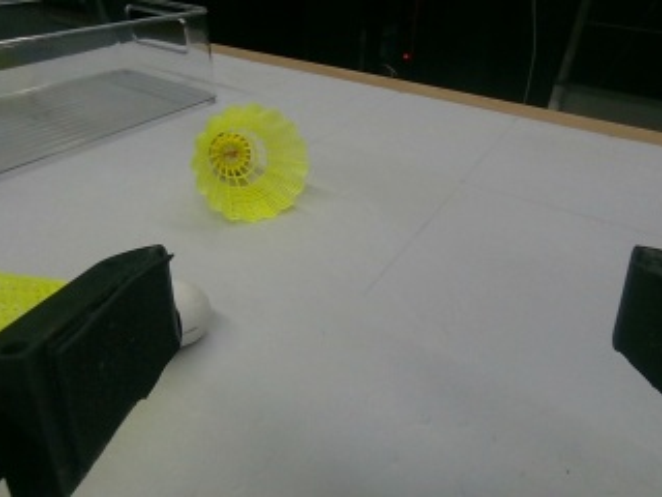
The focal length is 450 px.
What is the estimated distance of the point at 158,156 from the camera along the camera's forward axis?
0.328 meters

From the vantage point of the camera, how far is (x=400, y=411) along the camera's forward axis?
0.162 meters

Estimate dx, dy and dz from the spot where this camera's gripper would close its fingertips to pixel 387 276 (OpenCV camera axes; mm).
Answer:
(13, 7, 110)

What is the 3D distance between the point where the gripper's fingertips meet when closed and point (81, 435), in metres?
0.072

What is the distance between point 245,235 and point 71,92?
0.178 metres

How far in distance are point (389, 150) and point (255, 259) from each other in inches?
6.22

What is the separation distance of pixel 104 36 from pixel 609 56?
4.812 feet

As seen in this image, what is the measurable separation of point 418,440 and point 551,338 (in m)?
0.079

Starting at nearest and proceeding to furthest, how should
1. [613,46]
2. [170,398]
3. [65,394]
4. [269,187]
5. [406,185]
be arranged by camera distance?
[65,394], [170,398], [269,187], [406,185], [613,46]

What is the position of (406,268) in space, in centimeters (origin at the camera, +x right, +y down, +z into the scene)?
(3.9, 1.0, 22.7)

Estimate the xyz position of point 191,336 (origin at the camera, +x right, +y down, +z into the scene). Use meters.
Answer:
(-0.054, 0.035, 0.180)

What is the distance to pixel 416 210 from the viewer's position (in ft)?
0.891

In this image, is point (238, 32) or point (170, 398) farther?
point (238, 32)

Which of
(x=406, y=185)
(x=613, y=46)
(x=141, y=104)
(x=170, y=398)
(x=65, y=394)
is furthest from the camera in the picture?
(x=613, y=46)

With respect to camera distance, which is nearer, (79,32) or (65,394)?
(65,394)

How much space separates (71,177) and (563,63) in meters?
1.515

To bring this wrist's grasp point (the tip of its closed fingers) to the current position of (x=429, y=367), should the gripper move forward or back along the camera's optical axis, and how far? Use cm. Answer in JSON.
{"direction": "forward", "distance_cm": 6.5}

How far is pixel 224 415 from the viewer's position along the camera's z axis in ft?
0.529

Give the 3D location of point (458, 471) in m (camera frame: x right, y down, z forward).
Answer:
(0.041, 0.072, 0.143)

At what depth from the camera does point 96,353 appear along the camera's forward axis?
6.3 centimetres

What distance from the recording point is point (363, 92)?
0.449m

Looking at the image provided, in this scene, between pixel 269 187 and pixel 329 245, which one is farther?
pixel 269 187

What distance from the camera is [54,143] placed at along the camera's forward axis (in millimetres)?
323

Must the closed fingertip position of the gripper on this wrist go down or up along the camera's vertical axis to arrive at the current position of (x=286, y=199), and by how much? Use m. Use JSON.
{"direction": "up", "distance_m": 0.035}

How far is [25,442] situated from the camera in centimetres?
5.6

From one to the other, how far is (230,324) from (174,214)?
10.0 centimetres

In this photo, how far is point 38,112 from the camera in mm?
305
